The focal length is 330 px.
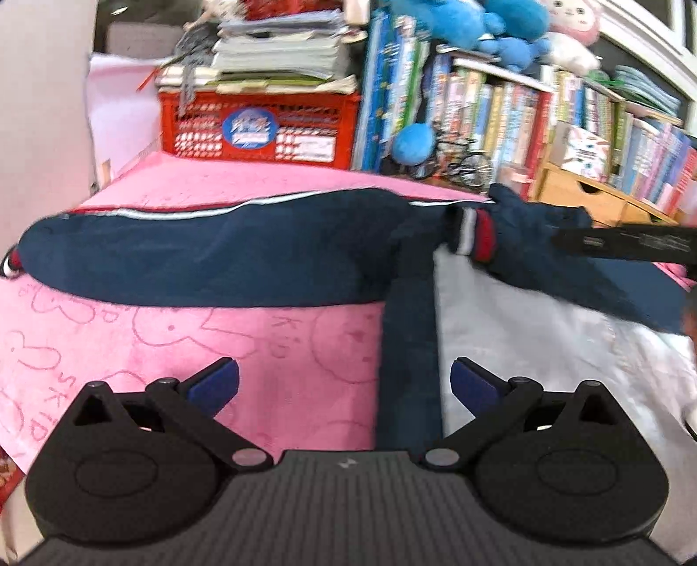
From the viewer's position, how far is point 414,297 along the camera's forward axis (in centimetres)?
22.2

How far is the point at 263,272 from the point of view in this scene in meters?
0.241

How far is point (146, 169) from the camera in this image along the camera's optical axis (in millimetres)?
456

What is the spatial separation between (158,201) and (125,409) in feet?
1.178

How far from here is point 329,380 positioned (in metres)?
0.178

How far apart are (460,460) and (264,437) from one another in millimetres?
113

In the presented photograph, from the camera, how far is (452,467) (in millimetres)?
56

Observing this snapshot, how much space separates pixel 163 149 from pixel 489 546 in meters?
0.672

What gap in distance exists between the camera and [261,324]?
0.678 ft

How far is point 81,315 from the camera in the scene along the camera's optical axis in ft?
0.601

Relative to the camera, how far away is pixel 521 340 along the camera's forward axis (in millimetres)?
209

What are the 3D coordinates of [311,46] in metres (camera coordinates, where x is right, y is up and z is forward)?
(-0.052, 0.337, 0.379)

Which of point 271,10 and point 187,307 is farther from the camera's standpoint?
point 271,10

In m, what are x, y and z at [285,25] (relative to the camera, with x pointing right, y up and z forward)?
(-0.096, 0.394, 0.382)

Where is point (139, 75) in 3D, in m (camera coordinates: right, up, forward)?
(-0.348, 0.345, 0.382)

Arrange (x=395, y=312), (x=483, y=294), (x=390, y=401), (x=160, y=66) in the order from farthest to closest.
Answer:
(x=160, y=66) > (x=483, y=294) > (x=395, y=312) > (x=390, y=401)

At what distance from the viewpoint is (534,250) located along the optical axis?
0.894 feet

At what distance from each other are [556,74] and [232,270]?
0.688m

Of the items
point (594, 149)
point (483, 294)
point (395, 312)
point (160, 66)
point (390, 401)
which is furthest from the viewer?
point (594, 149)

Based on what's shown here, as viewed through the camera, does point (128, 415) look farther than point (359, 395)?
No

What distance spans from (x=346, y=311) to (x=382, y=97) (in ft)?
1.379

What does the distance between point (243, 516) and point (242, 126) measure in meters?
0.576

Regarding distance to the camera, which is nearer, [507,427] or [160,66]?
[507,427]
